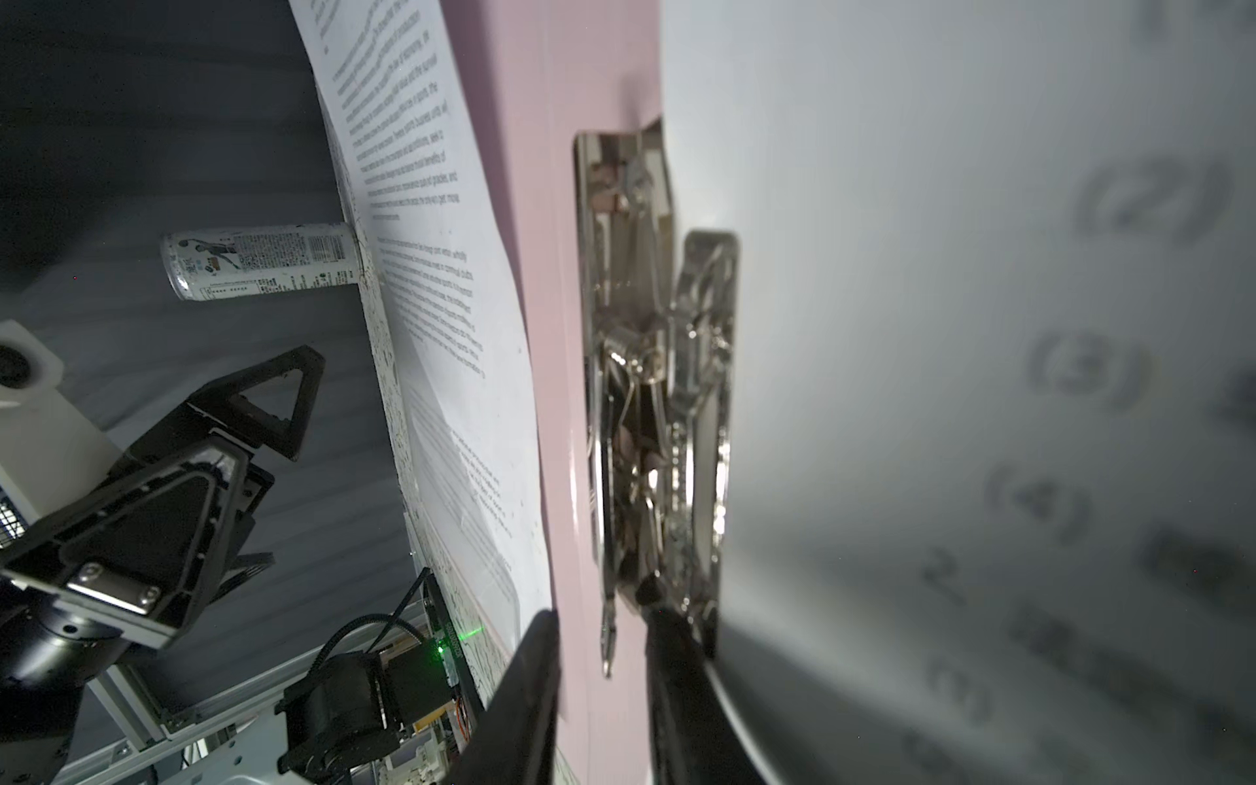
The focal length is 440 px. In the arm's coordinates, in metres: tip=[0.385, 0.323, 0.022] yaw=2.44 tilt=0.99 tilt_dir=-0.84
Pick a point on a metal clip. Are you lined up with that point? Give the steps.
Metal clip: at (653, 380)
Going straight down, the gripper lands at: (621, 621)
Gap right in the image ≈ 0.007 m
Gap up in the image ≈ 0.055 m
Image right, in the arm's axes = (cos(yaw), sin(yaw)) = (cos(2.44), sin(2.44)) = (-0.764, 0.645)
Image up, in the arm's axes = (-sin(yaw), cos(yaw)) = (-0.645, -0.764)
Move = gap right × image right + gap up × image up = 0.007 × (-0.764, 0.645) + 0.055 × (-0.645, -0.764) = (-0.041, -0.038) m
Goal = tip + move = (0.385, 0.323) + (-0.041, -0.038) = (0.344, 0.285) m
Length of the move = √((-0.041)² + (-0.038)²) = 0.056 m
Lined up (within 0.02 m)? 0.056 ≥ 0.02, so no
